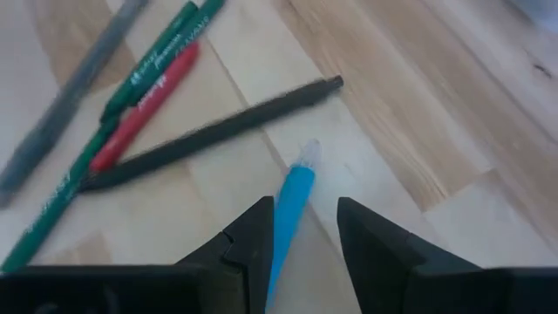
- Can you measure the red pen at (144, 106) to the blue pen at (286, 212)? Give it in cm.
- 9.5 centimeters
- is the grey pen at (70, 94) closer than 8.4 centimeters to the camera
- no
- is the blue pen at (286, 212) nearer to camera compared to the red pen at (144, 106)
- yes
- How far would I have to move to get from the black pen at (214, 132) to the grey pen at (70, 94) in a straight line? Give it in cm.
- 8.9 centimeters
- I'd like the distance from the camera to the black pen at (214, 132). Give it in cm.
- 14.4 centimeters
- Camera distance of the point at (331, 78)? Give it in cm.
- 15.5 centimeters
